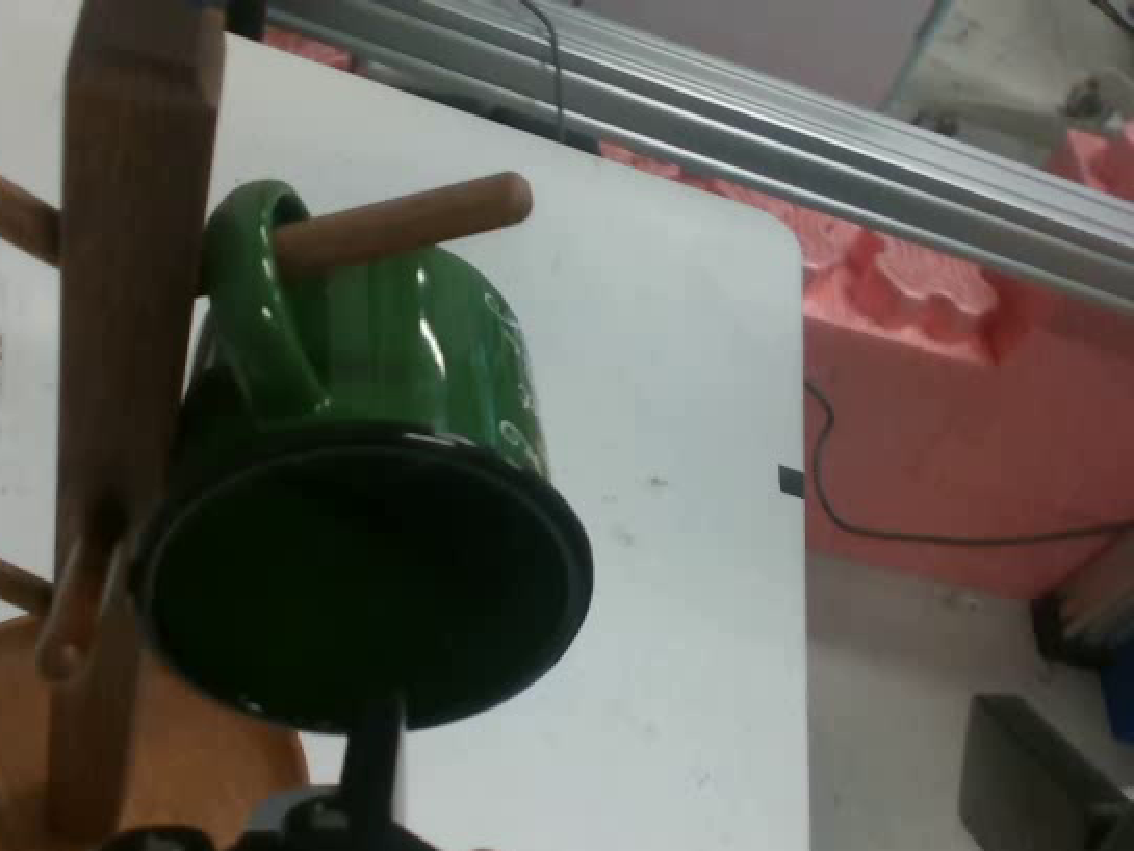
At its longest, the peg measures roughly 0.045 m.
